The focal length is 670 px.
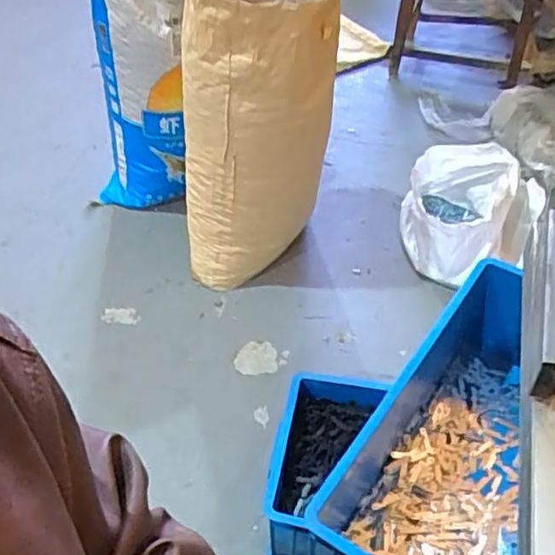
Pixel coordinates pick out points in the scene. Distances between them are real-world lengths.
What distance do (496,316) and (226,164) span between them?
2.182 feet

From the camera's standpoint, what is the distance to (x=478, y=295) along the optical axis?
1209 millimetres

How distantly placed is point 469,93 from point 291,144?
1.42 meters

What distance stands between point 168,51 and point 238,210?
39.2cm

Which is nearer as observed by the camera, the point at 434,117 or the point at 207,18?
the point at 207,18

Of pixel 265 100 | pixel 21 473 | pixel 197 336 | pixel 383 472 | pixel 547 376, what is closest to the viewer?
pixel 21 473

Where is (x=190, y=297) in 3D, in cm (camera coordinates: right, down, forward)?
(-22.9, 5.2, 173.2)

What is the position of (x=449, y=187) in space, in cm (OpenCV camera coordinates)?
(47.9, -25.0, 189.3)

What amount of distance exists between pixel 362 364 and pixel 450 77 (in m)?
1.56

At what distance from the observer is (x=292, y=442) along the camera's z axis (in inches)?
46.40

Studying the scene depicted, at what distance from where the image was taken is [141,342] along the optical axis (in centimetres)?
166.0

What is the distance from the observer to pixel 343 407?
124.6 centimetres

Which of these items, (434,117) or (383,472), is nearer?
(383,472)

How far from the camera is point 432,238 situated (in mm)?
1718

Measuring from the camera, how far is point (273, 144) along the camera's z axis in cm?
143.8

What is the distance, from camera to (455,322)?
1.20 metres

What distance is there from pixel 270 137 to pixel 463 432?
71.4 cm

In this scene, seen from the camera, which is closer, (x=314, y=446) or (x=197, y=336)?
(x=314, y=446)

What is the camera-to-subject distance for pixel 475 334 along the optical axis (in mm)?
1246

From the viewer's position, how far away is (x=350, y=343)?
1.57 metres

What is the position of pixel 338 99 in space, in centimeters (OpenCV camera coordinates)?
(22.3, -65.4, 250.0)

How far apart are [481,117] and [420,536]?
68.40 inches

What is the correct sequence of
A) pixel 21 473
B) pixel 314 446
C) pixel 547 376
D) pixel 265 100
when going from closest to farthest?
pixel 21 473 < pixel 547 376 < pixel 314 446 < pixel 265 100
